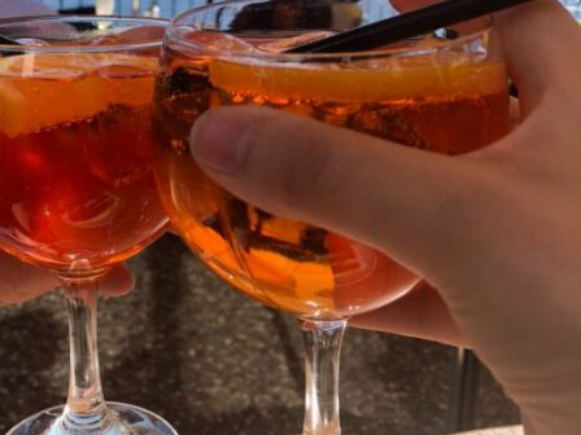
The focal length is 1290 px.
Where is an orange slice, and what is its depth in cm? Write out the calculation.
Location: (357, 80)
Edge pixels: (212, 80), (505, 78)
Span in the image = sqrt((505 - 212)^2 + (80 - 78)^2) = 293 px
Physical span: about 7.9 cm
Depth = focal length * physical span / span in the image = 1290 * 7.9 / 293 = 34.8 cm
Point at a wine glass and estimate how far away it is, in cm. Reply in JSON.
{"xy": [310, 267], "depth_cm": 36.8}
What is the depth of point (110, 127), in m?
0.41
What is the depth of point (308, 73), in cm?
34.4
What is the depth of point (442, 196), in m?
0.32
